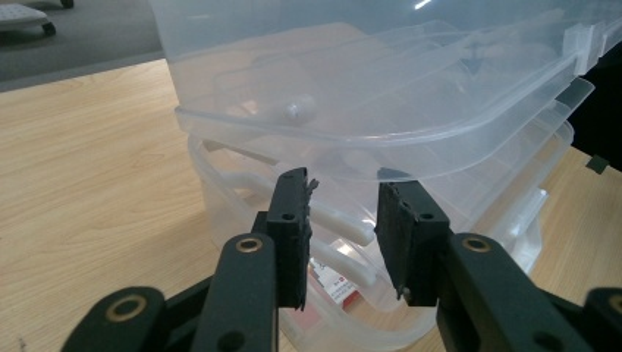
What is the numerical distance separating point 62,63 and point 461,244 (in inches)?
68.95

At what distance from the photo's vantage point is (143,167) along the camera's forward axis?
12.51 inches

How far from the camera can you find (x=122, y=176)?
306 millimetres

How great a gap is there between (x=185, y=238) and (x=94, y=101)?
0.756ft

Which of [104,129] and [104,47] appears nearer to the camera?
[104,129]

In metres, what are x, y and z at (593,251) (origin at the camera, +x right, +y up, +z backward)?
(0.306, -0.082, -0.343)

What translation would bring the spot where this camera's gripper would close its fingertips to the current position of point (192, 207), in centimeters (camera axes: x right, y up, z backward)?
(-11.9, -2.2, -18.1)

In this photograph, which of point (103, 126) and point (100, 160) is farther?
point (103, 126)

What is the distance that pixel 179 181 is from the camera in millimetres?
314

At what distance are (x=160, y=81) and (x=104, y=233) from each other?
0.800ft

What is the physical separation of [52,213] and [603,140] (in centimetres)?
73.7

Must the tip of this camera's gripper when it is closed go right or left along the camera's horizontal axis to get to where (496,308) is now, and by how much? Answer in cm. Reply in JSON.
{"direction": "right", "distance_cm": 2.1}

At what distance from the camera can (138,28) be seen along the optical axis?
168.0cm

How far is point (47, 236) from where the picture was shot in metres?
0.252

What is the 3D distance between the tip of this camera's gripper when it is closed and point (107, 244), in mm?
230

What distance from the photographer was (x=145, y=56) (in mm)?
1505

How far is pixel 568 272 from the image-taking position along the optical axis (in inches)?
12.48

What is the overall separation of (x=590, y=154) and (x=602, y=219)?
0.659 feet

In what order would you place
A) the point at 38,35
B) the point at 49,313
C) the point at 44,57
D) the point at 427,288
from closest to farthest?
the point at 427,288 < the point at 49,313 < the point at 44,57 < the point at 38,35

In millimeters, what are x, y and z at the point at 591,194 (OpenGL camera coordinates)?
(368, -24, -414)

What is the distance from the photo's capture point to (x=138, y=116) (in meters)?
0.370

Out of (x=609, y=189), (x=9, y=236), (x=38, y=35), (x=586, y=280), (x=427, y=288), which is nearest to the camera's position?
(x=427, y=288)

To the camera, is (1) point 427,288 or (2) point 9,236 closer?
(1) point 427,288

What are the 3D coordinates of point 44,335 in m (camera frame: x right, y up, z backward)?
(-0.173, -0.103, -0.206)

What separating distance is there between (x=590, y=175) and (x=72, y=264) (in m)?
0.614

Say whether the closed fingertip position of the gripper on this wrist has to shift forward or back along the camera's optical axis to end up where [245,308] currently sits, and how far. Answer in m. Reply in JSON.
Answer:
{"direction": "back", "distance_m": 0.060}

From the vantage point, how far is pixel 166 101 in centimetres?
39.8
